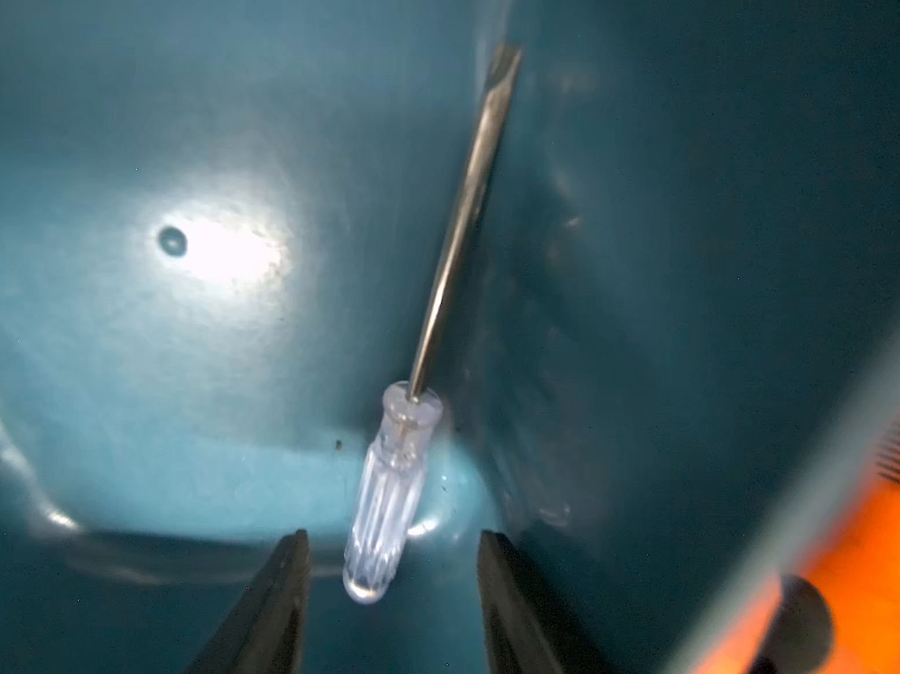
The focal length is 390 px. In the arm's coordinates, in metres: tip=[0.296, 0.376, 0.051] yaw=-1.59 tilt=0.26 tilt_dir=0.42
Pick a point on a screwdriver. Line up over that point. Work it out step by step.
Screwdriver: pixel (392, 490)
Where the gripper would land: (405, 512)
Offset right in the image ≈ -0.003 m
Offset up in the image ≈ 0.007 m
Image right, in the arm's axes = (cos(yaw), sin(yaw)) = (cos(-1.59), sin(-1.59)) = (-0.019, -1.000)
Image up, in the arm's axes = (-sin(yaw), cos(yaw)) = (1.000, -0.019)
Move = offset right · image right + offset up · image up = -0.003 · (-0.019, -1.000) + 0.007 · (1.000, -0.019) = (0.007, 0.003) m
Goal = tip + move = (0.296, 0.376) + (0.007, 0.003) = (0.303, 0.379) m
Length of the move = √(0.007² + 0.003²) = 0.008 m
Lined up already (within 0.02 m)? 0.008 < 0.02, so yes
